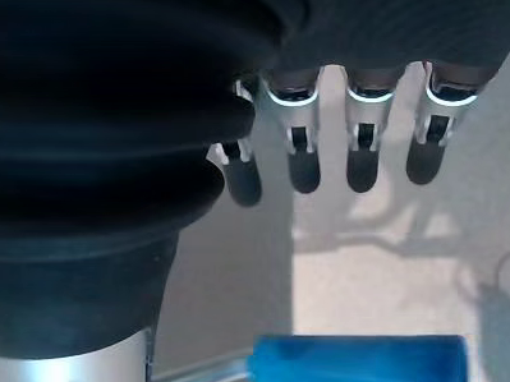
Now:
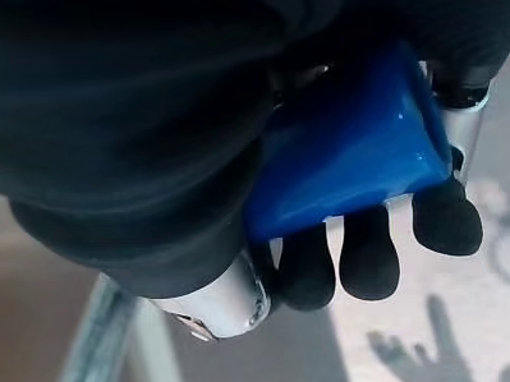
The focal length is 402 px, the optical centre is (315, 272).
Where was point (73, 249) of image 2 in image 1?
on the gripper
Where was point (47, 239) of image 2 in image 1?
on the gripper
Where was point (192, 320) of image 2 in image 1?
on the gripper
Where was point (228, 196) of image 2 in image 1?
on the gripper
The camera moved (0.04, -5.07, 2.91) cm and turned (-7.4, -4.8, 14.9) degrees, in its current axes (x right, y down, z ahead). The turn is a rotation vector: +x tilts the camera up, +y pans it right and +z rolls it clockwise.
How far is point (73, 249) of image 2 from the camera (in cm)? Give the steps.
In image 1: it moves with the camera, so can't triangulate
Depth ≈ 7.3 cm
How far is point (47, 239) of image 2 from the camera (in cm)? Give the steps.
In image 1: it moves with the camera, so can't triangulate
Depth ≈ 7.3 cm
